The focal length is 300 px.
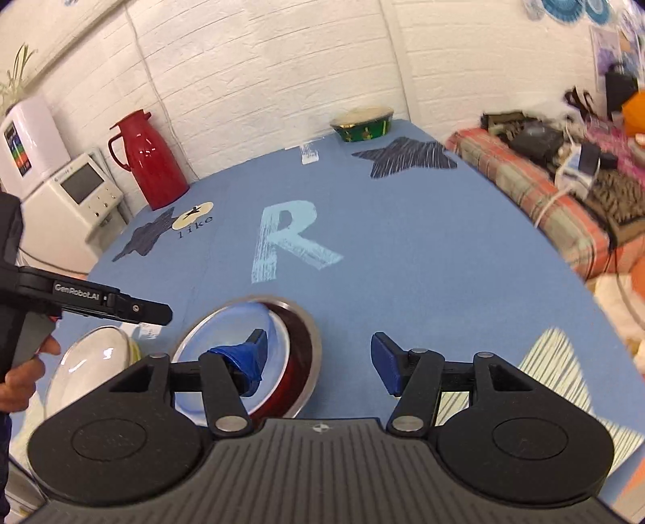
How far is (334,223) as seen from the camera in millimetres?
421

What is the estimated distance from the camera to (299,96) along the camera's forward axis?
742 mm

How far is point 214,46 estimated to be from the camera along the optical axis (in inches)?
24.78

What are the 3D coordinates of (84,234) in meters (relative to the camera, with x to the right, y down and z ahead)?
(-0.711, -0.083, 0.686)

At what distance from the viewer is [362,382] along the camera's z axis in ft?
0.74

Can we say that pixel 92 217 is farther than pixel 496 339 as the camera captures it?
Yes

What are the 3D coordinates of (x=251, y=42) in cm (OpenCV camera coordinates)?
(-19.1, -59.1, 63.5)

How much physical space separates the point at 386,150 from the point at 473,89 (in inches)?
17.96

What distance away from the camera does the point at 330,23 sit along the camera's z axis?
614mm

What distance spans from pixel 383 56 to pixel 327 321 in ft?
2.46

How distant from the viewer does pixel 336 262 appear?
0.35 m

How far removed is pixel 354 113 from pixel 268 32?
1.100ft

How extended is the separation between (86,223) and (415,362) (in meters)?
0.93

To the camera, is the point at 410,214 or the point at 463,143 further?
the point at 463,143

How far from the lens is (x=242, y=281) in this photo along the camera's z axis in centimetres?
37.7

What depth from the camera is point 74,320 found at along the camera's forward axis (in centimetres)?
44.1

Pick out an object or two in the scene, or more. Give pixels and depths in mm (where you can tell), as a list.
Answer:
- red bowl (300, 355)
- clear plate (213, 330)
- blue counter (423, 250): 323 mm
- green bowl (365, 122): 644 mm
- red jug (147, 159): 709 mm

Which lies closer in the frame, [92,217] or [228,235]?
[228,235]
